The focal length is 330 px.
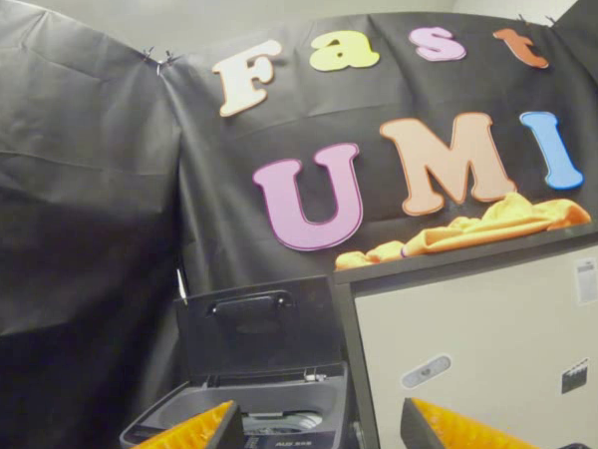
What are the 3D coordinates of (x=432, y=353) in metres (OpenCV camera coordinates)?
(0.135, 0.146, 0.286)

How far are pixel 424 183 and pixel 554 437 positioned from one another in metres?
0.700

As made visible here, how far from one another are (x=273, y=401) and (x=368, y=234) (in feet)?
1.684

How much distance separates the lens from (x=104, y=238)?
642 mm

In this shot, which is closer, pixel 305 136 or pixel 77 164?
pixel 77 164

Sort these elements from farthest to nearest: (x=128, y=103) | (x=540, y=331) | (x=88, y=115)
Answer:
(x=128, y=103), (x=88, y=115), (x=540, y=331)

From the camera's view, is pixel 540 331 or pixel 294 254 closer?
pixel 540 331

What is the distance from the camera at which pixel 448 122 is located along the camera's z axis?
0.805m

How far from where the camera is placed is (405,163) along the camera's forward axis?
2.632ft

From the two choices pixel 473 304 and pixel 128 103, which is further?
pixel 128 103

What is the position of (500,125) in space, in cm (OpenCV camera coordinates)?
(56.5, -35.7, 77.8)

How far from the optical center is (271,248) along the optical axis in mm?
902

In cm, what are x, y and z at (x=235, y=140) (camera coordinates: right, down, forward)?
(-18.7, -28.8, 92.7)

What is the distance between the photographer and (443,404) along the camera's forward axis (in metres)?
0.273

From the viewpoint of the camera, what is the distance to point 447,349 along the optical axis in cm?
28.3

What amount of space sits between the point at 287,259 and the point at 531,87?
40.25 inches

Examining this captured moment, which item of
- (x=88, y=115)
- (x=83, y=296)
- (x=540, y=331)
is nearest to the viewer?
(x=540, y=331)

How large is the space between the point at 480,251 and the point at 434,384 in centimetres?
16.6

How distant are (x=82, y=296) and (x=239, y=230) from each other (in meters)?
0.484

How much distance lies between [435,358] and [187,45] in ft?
4.464

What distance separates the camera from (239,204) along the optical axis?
932mm

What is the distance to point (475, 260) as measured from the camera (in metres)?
0.288

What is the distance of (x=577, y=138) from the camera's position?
0.720 meters
